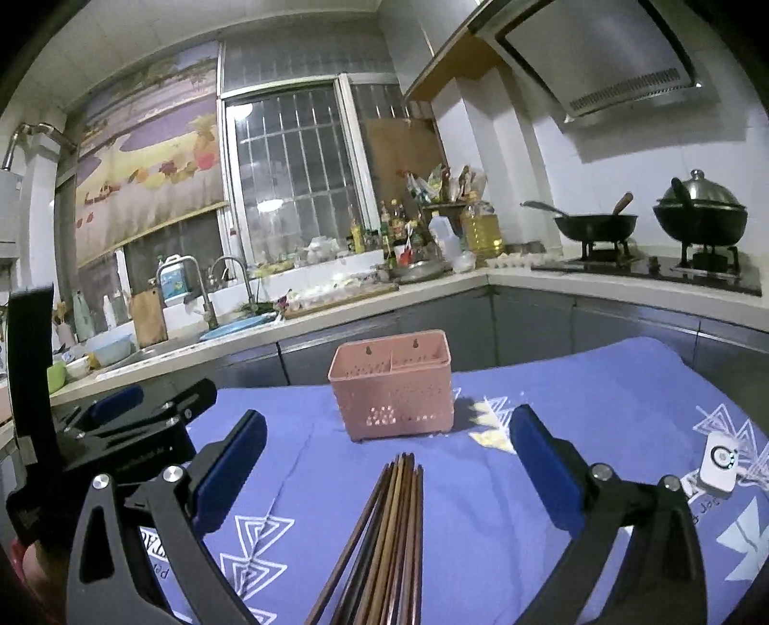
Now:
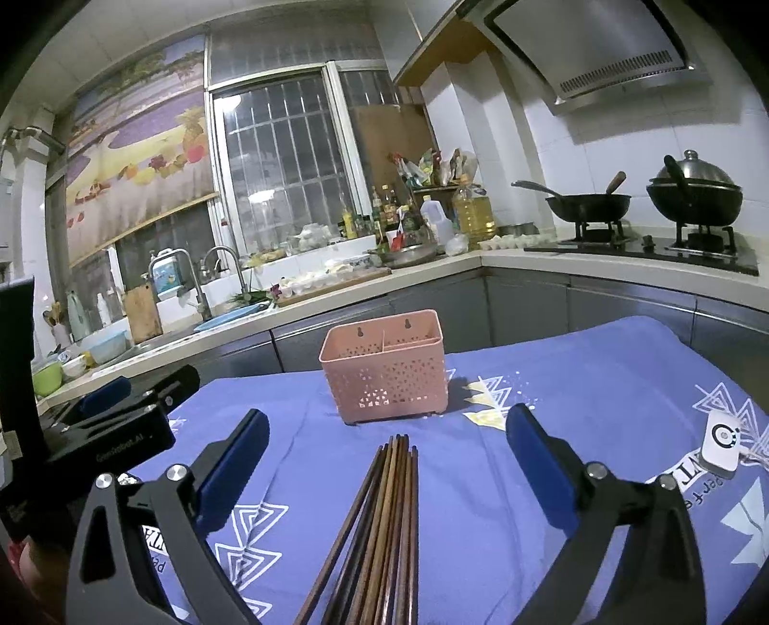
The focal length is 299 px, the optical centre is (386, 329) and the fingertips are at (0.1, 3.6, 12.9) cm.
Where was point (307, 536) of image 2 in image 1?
[313, 550]
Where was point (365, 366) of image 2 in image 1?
[372, 384]
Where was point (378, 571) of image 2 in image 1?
[382, 584]
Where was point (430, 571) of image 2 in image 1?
[433, 585]
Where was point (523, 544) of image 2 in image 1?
[522, 561]
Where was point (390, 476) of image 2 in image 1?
[395, 493]
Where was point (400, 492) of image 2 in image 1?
[405, 509]
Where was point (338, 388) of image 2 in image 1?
[346, 405]
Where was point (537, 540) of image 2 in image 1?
[536, 556]
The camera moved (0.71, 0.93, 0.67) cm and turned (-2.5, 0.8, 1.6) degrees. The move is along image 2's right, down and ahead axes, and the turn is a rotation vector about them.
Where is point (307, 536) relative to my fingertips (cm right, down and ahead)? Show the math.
Same point in image 1: (313, 550)
Lens distortion: too large to triangulate
Depth ~ 22.8 cm
Right of the camera ~ -7.6 cm
Down from the camera ~ 19.9 cm
From the fingertips = (right, down, depth) - fingertips = (-7.6, 19.9, 22.8) - (0.1, 3.6, 12.9) = (-7.7, 16.3, 9.9) cm
Between the fingers? no
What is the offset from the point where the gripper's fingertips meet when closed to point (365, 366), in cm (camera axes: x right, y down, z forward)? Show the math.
Same point in image 1: (372, 384)
Lens distortion: small
Without the rotation = (372, 384) rotated by (2.5, -0.8, -1.6) degrees = (369, 371)
Disparity in y = 371 - 366 = 5 px, too small to triangulate
Depth ~ 38.1 cm
Right of the camera = (x - centre x) * depth / focal length = (365 - 386) * 38.1 / 299 = -2.7 cm
Down from the camera = (y - centre y) * depth / focal length = (366 - 329) * 38.1 / 299 = 4.7 cm
From the fingertips = (right, down, depth) - fingertips = (-2.7, 4.7, 38.1) - (0.1, 3.6, 12.9) = (-2.8, 1.1, 25.2) cm
Between the fingers? no
